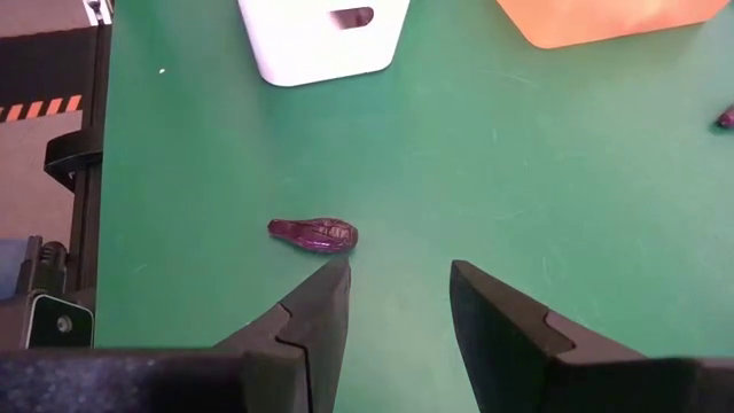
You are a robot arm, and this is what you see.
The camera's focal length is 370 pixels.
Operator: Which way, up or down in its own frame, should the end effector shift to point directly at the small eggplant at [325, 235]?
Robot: In the gripper's own frame, the vertical direction toward the small eggplant at [325, 235] is down.
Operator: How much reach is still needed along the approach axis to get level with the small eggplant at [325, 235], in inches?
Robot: Roughly 4.9 inches.
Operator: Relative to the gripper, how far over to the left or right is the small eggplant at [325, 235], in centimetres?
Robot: Roughly 4.0 centimetres left for the small eggplant at [325, 235].
